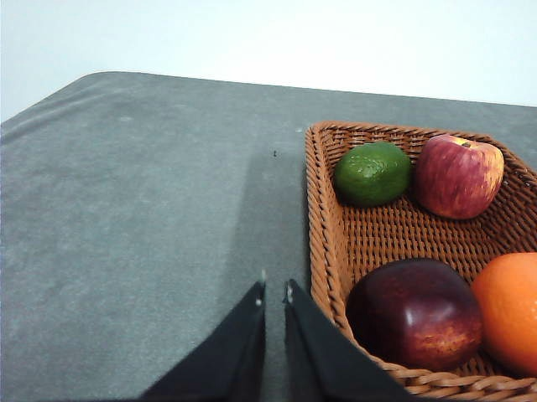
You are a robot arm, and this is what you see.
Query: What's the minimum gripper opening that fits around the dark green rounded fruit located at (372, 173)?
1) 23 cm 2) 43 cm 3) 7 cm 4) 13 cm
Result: 3
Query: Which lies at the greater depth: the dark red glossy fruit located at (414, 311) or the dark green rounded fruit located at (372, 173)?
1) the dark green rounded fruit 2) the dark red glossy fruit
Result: 1
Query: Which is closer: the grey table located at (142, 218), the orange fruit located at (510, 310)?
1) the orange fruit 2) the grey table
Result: 1
